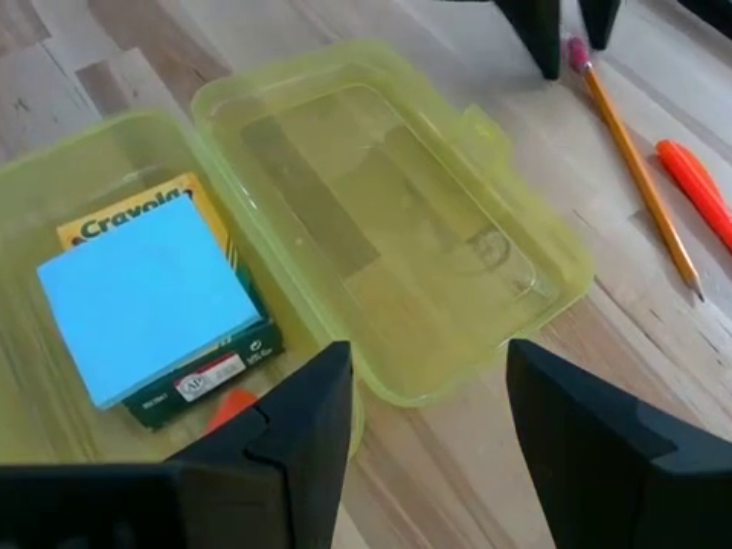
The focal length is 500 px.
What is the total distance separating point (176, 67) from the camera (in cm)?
34.2

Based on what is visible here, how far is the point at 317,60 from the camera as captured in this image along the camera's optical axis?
344 millimetres

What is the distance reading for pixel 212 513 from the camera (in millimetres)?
40

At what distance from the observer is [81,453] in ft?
0.76

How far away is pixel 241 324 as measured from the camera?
22.4cm

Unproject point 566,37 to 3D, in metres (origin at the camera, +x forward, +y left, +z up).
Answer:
(0.356, -0.147, 0.174)

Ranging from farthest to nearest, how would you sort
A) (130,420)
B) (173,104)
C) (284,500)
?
(173,104), (130,420), (284,500)

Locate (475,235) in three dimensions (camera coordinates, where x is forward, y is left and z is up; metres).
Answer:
(0.284, -0.063, 0.022)

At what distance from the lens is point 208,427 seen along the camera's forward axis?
0.23 metres

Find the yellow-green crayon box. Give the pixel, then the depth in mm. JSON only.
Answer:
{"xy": [124, 218], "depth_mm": 252}

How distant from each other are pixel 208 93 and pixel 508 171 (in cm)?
19.4

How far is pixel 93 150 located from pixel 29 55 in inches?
5.22

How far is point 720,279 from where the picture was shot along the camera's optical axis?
27.1 centimetres

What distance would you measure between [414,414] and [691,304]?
16.6 cm

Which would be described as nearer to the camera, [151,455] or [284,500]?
[284,500]

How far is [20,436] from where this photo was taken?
23.6 centimetres

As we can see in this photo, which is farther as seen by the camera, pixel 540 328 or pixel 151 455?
pixel 540 328

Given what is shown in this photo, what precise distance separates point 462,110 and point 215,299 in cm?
20.4

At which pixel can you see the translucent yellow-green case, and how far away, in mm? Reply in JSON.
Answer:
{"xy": [397, 214], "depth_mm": 291}
